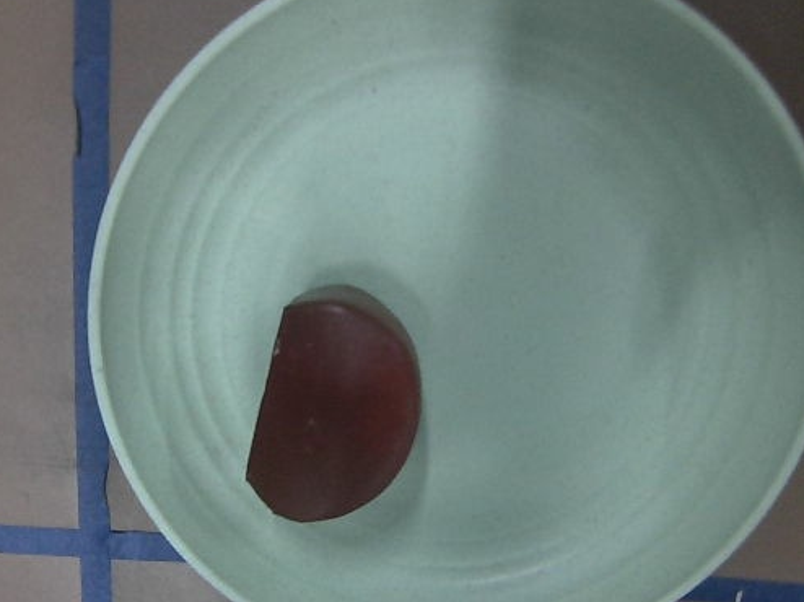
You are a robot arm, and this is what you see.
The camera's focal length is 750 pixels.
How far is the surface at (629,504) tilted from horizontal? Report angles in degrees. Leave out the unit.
24
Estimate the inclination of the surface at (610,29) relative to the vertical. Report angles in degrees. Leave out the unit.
44
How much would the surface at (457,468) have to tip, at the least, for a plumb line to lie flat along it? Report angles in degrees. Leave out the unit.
90
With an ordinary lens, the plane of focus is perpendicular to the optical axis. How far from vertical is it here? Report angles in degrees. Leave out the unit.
80
